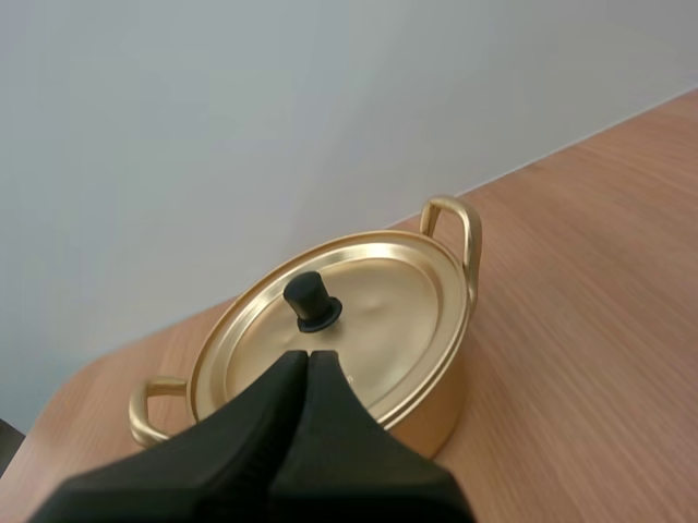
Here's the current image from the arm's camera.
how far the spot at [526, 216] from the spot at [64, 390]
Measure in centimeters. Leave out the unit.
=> 49.6
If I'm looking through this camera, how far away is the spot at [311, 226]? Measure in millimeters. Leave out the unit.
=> 430
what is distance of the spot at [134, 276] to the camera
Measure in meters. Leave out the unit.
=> 0.430
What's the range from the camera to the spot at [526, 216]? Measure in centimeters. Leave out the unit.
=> 36.1
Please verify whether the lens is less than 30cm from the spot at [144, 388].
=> Yes.
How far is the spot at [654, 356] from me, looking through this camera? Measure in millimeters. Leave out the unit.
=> 220
